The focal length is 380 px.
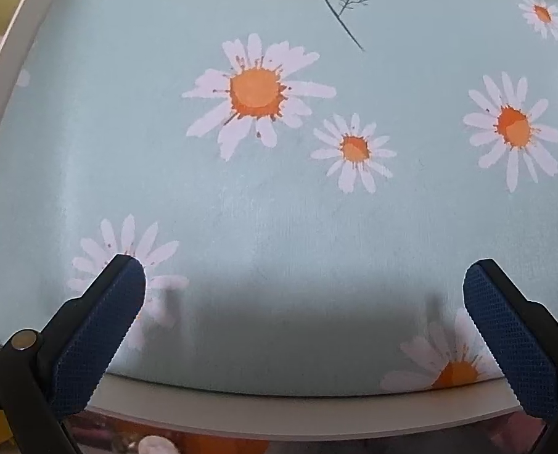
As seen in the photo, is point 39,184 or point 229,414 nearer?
point 229,414

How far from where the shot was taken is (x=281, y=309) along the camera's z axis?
0.151 meters

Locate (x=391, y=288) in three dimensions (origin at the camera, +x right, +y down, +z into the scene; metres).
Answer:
(0.046, 0.027, 0.153)

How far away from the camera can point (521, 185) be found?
161 millimetres

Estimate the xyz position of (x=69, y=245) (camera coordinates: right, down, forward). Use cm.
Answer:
(-9.2, 1.2, 15.1)

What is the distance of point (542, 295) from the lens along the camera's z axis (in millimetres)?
152

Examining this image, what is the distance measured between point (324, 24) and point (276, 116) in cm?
5.8

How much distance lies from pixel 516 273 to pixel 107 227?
0.186 metres

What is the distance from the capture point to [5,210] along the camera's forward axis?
0.136 meters

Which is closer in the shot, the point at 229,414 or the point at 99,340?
the point at 99,340

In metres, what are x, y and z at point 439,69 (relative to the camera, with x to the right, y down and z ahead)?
(0.082, -0.079, 0.170)

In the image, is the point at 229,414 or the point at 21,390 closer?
the point at 21,390

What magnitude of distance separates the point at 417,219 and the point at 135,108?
13.7 cm

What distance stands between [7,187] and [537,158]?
0.258 m

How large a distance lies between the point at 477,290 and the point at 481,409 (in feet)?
0.180

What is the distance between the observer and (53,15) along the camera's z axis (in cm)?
15.3

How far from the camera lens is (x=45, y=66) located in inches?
5.94

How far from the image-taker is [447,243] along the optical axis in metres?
0.156

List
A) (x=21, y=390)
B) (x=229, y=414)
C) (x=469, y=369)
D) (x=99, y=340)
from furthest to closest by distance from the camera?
(x=469, y=369) > (x=229, y=414) > (x=99, y=340) > (x=21, y=390)

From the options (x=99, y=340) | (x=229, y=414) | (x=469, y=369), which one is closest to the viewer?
(x=99, y=340)

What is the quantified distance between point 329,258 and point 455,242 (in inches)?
2.26

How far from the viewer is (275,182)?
0.159 meters

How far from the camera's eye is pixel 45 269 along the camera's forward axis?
14.5cm
